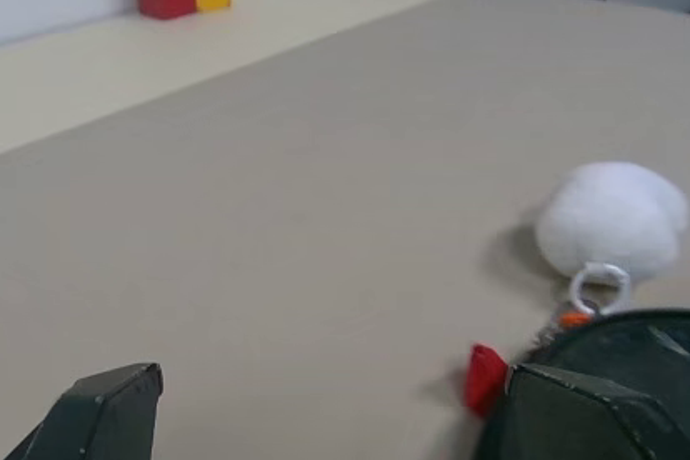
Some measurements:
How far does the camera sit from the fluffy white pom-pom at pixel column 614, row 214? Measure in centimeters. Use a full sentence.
Along the camera's viewing axis, the fluffy white pom-pom at pixel column 614, row 214 is 26.2 cm out.
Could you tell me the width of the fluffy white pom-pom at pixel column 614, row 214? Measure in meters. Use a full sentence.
Edge to edge, the fluffy white pom-pom at pixel column 614, row 214 spans 0.058 m.
